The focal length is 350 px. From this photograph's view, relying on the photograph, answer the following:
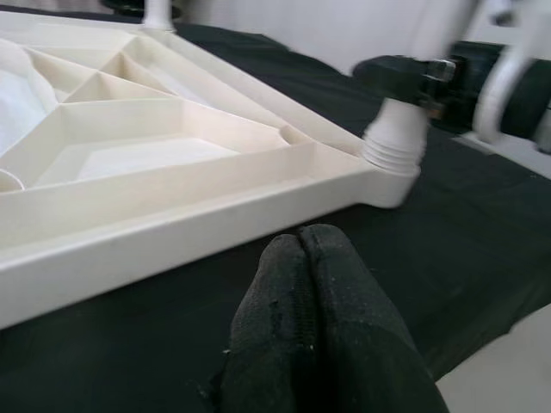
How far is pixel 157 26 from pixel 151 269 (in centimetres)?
47.2

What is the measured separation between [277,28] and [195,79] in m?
0.575

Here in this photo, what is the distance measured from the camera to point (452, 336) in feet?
0.657

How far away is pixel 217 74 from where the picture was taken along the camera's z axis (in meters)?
0.395

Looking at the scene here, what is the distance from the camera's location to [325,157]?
0.266 meters

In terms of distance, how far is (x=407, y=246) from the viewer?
24.3 centimetres

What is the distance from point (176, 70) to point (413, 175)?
0.949ft

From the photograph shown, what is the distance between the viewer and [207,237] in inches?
7.09

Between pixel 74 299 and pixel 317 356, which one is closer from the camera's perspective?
pixel 317 356

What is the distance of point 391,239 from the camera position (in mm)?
245

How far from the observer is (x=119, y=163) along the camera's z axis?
24.8cm

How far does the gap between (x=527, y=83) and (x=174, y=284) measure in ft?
0.694

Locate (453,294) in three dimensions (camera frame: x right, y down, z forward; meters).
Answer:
(0.111, 0.053, 0.212)

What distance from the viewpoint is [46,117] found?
8.91 inches

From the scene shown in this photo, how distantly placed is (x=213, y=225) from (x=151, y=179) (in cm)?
4.5

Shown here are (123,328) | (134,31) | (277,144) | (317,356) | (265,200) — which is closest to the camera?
(317,356)

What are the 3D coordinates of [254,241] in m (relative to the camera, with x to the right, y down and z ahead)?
(-0.011, 0.020, 0.210)

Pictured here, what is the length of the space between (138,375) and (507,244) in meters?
0.281

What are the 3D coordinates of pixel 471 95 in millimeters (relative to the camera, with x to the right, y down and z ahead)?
(115, -65, 197)

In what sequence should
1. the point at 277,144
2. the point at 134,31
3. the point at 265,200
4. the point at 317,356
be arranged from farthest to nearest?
the point at 134,31 > the point at 277,144 > the point at 265,200 > the point at 317,356

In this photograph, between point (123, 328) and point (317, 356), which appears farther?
point (123, 328)

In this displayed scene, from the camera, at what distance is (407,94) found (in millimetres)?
214

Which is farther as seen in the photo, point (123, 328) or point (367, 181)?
point (367, 181)
